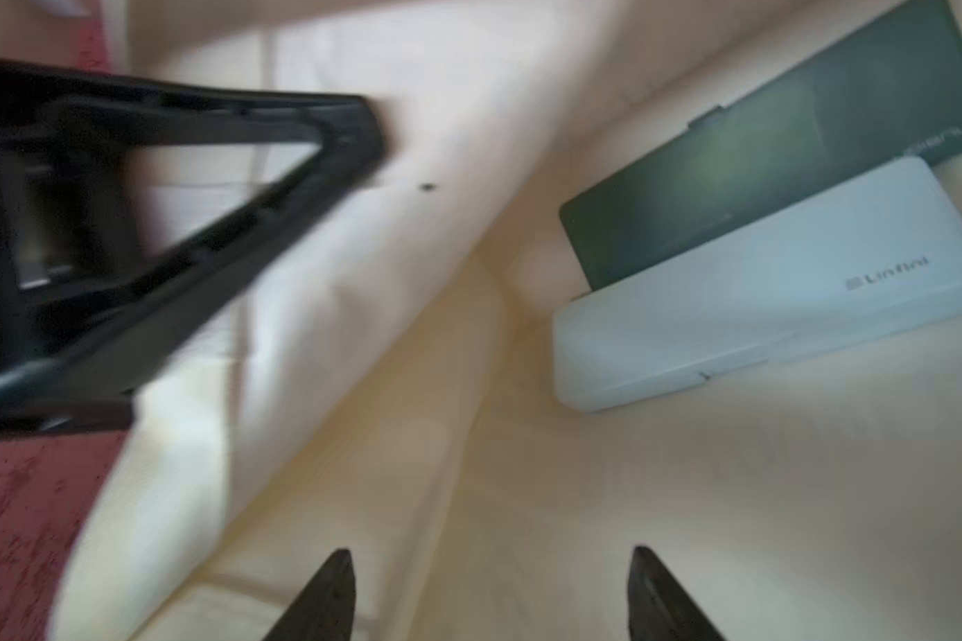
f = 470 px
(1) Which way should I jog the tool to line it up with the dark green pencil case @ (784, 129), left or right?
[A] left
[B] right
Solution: B
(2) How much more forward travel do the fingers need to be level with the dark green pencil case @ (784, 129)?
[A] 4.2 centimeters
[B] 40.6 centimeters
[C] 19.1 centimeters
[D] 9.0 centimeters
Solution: C
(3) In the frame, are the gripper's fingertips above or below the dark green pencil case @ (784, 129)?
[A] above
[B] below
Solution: B
